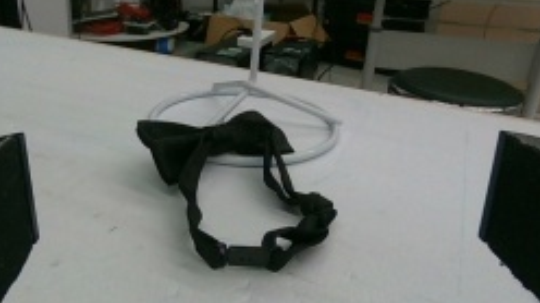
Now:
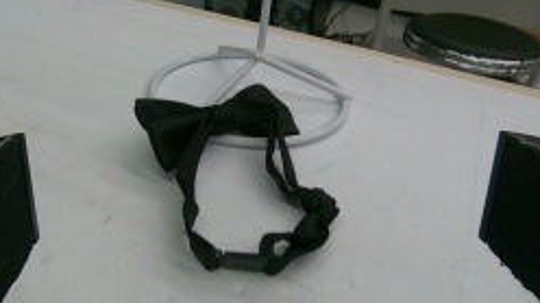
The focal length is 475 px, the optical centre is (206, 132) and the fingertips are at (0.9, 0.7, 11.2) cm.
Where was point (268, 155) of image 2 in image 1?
[266, 169]
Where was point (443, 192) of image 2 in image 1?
[435, 199]
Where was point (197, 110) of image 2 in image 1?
[196, 129]
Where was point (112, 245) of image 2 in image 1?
[118, 250]
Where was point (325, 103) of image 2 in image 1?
[316, 129]
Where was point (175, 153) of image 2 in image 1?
[176, 168]
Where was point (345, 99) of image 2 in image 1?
[335, 123]
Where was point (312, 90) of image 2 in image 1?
[303, 117]
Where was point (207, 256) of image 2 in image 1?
[212, 253]
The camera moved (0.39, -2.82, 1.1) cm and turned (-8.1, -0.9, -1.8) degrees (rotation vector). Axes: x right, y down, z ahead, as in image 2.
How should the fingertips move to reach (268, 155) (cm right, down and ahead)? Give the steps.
In image 1: (266, 169)
Lens distortion: small
Without the rotation = (266, 169) rotated by (8.1, 0.9, 1.8) degrees = (273, 104)
Shift in y = 104 - 155 = -51 px
Pixels from centre = 104 - 132 = -28 px
Depth = (focal length * move down - pixels from centre * move ahead) / shift = (475 * (-2.82) - (-28) * 1.1) / (-51) = (-1339.5 - (-30.8)) / (-51) = -1308.7 / (-51) = 25.7 cm
Right of the camera = (x - centre x) * depth / focal length = (268 - 206) * 25.7 / 475 = 3.4 cm
Down from the camera = (y - centre y) * depth / focal length = (155 - 132) * 25.7 / 475 = 1.2 cm
From the fingertips = (right, down, depth) - fingertips = (3.4, 1.2, 25.7) - (0.9, 0.7, 11.2) = (2.5, 0.5, 14.5) cm
Between the fingers? no
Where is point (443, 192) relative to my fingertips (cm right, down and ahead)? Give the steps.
In image 1: (435, 199)
Lens distortion: small
Without the rotation = (435, 199) rotated by (8.1, 0.9, 1.8) degrees = (441, 139)
Shift in y = 139 - 192 = -53 px
Pixels from centre = 139 - 132 = 7 px
Depth = (focal length * move down - pixels from centre * move ahead) / shift = (475 * (-2.82) - 7 * 1.1) / (-53) = (-1339.5 - 7.7) / (-53) = -1347.2 / (-53) = 25.4 cm
Right of the camera = (x - centre x) * depth / focal length = (443 - 206) * 25.4 / 475 = 12.7 cm
Down from the camera = (y - centre y) * depth / focal length = (192 - 132) * 25.4 / 475 = 3.2 cm
From the fingertips = (right, down, depth) - fingertips = (12.7, 3.2, 25.4) - (0.9, 0.7, 11.2) = (11.8, 2.5, 14.2) cm
Between the fingers? no
